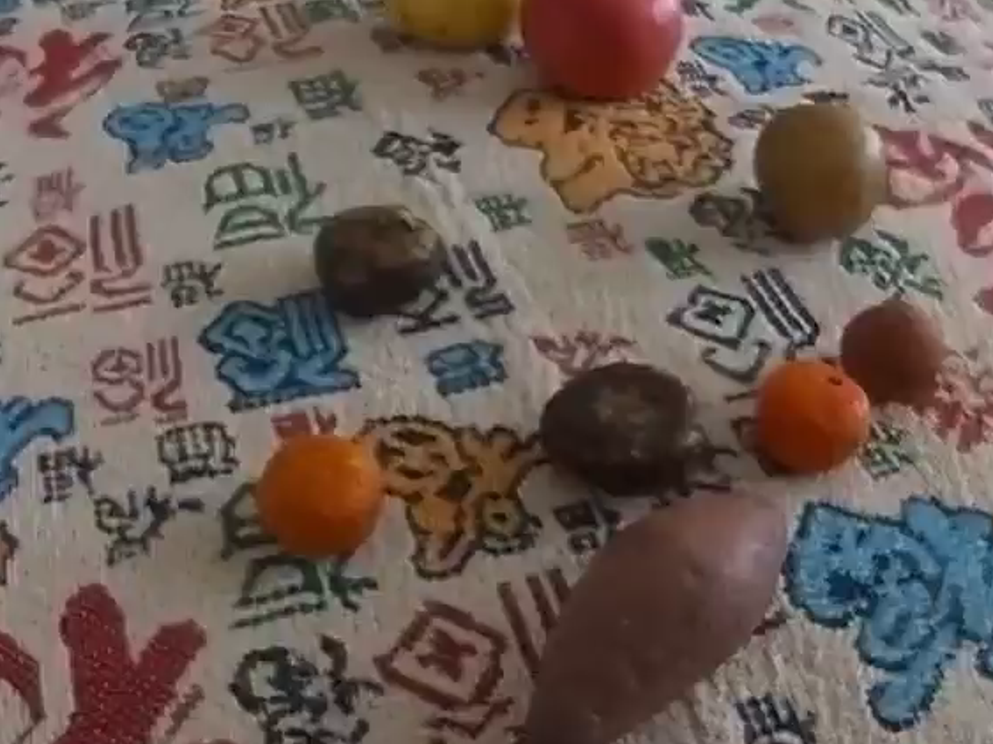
How far off is the orange at pixel (315,495) from whoever took this picture? I need it in centimeters. Digits only.
27.2
Determine the physical width of the orange at pixel (315,495). I need it in centimeters. Digits only.
3.2
